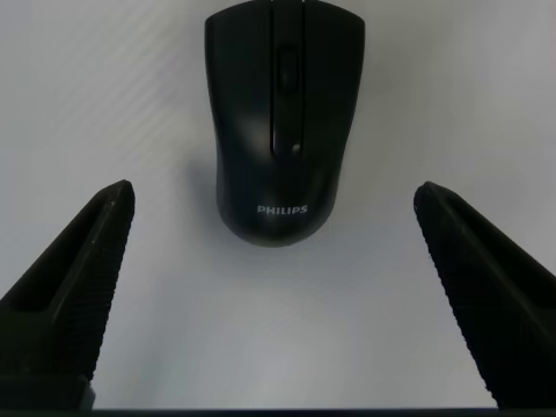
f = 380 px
Checking point [85, 226] against the mouse located at [283, 122], the farther from the camera turns out to be the mouse located at [283, 122].
Point [357, 17] lies at roughly 5 inches from the camera.
In the depth comparison of point [418, 87] and point [380, 265], the closer one is point [418, 87].
Point [19, 26] has a depth from the camera of 6 inches.
